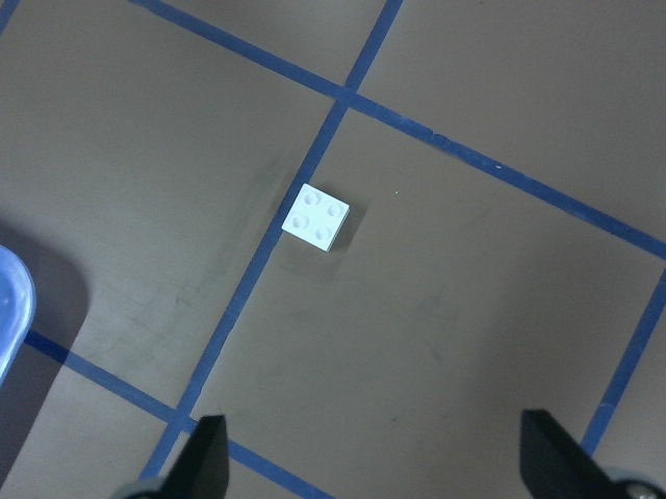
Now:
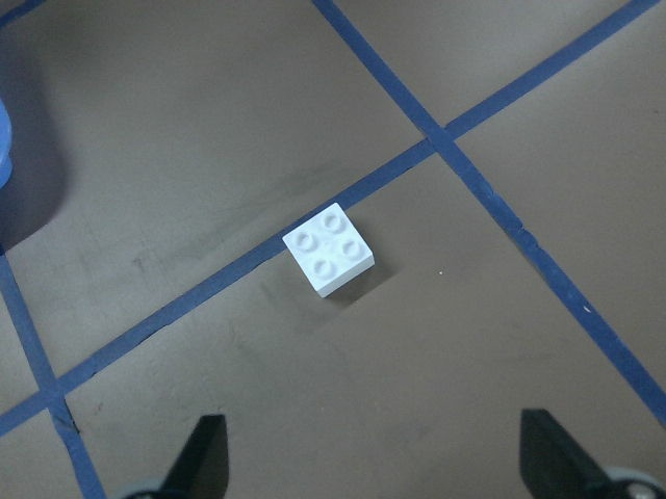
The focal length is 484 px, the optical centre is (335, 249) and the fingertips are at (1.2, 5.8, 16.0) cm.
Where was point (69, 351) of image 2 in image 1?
[172, 387]
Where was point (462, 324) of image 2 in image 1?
[427, 219]
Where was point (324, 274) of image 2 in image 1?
[325, 237]
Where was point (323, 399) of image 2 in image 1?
[365, 315]
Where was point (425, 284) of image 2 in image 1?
[389, 205]
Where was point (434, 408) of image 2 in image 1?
[437, 280]
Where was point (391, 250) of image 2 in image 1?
[357, 195]
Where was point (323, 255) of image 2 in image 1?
[316, 224]
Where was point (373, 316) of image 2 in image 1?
[367, 245]
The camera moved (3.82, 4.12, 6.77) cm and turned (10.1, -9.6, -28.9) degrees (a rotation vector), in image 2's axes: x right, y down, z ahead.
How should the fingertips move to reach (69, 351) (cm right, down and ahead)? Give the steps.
Same point in image 1: (172, 387)
Lens distortion: small
With the camera's turn undone = (172, 387) rotated by (-10.1, 9.6, 28.9) degrees = (183, 393)
Disparity in x = 183 - 69 = 114 px
Pixels from centre = 183 - 335 = -152 px
Depth = (focal length * move right - pixels from centre * move ahead) / disparity = (484 * 3.82 - (-152) * 6.77) / 114 = (1848.88 - (-1029.04)) / 114 = 2877.92 / 114 = 25.2 cm
Right of the camera = (x - centre x) * depth / focal length = (69 - 335) * 25.2 / 484 = -13.8 cm
Down from the camera = (y - centre y) * depth / focal length = (351 - 249) * 25.2 / 484 = 5.3 cm
From the fingertips = (right, down, depth) - fingertips = (-13.8, 5.3, 25.2) - (1.2, 5.8, 16.0) = (-15.0, -0.5, 9.2) cm
Between the fingers? no
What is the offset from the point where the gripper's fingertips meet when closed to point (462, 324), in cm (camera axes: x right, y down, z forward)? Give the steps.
Same point in image 1: (427, 219)
Lens distortion: small
With the camera's turn undone = (427, 219) rotated by (-10.1, 9.6, 28.9) degrees = (495, 374)
Disparity in y = 374 - 324 = 50 px
Pixels from centre = 374 - 249 = 125 px
Depth = (focal length * move down - pixels from centre * move ahead) / disparity = (484 * 4.12 - 125 * 6.77) / 50 = (1994.08 - 846.25) / 50 = 1147.83 / 50 = 23.0 cm
Right of the camera = (x - centre x) * depth / focal length = (462 - 335) * 23.0 / 484 = 6.0 cm
Down from the camera = (y - centre y) * depth / focal length = (324 - 249) * 23.0 / 484 = 3.6 cm
From the fingertips = (right, down, depth) - fingertips = (6.0, 3.6, 23.0) - (1.2, 5.8, 16.0) = (4.8, -2.2, 7.0) cm
Between the fingers? no
